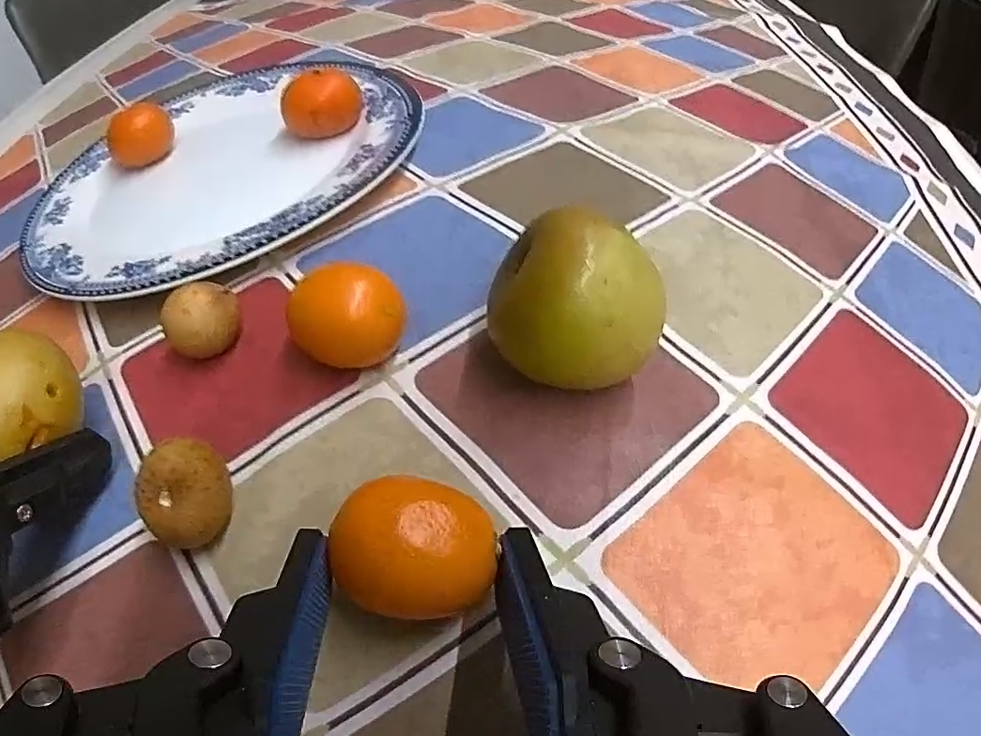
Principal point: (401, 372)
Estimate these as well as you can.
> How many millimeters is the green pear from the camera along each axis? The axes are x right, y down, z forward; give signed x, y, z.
40, -22, 133
